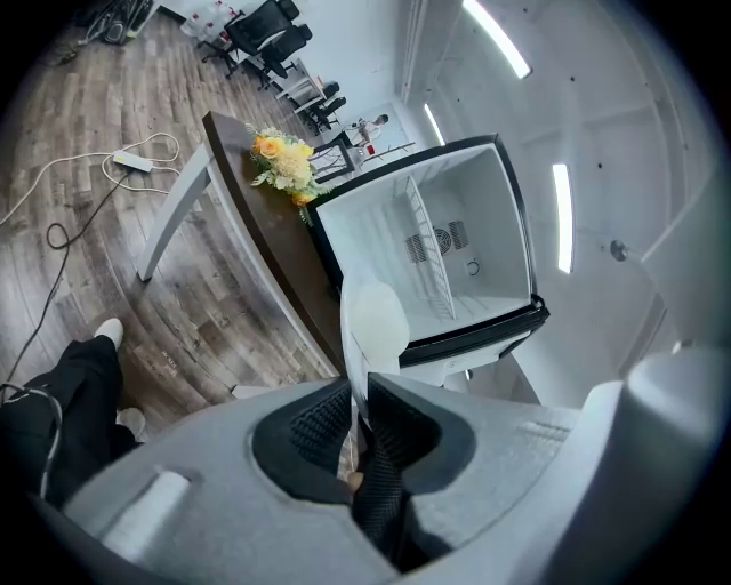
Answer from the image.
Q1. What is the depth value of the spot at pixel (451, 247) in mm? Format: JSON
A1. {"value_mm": 530}

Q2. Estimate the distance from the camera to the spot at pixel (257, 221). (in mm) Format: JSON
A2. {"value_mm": 248}

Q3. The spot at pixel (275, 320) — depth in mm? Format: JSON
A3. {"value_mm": 1177}

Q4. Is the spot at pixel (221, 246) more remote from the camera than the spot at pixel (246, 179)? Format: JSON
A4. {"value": true}

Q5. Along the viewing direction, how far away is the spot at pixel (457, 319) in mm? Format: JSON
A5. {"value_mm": 408}

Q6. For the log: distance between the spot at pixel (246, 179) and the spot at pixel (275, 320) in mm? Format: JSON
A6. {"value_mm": 1114}

